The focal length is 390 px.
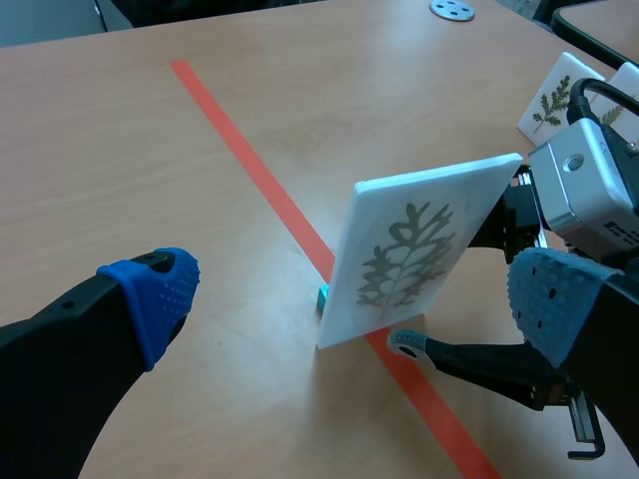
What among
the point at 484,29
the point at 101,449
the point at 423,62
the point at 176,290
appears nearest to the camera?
the point at 176,290

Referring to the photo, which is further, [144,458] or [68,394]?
[144,458]

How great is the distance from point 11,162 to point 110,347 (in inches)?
13.85

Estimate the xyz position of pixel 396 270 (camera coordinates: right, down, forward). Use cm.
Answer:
(4.2, 1.3, 22.1)

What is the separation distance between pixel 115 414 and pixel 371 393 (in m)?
0.157

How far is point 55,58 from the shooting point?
1.405 ft

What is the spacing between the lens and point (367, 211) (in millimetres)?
167

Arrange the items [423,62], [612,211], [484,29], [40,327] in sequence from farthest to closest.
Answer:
[484,29], [423,62], [612,211], [40,327]

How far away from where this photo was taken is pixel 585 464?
24.5cm

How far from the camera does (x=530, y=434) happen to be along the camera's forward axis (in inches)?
9.90

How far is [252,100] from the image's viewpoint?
42.4 cm

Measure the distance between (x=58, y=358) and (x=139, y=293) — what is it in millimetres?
21

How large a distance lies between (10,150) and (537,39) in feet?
2.340

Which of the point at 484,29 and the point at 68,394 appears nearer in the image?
the point at 68,394

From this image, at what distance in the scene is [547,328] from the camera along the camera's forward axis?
9.0 cm

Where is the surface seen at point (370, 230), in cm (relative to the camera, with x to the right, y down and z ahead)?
(2.2, -0.8, 18.0)

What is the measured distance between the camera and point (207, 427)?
23.3 centimetres

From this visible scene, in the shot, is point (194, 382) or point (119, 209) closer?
point (194, 382)

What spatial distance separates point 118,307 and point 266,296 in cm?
20.7

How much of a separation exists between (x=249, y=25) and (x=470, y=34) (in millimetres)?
331

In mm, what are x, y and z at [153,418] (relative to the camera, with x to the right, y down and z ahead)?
(-101, 103, 233)

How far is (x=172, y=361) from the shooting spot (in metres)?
0.253

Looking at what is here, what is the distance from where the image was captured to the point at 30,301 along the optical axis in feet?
0.869
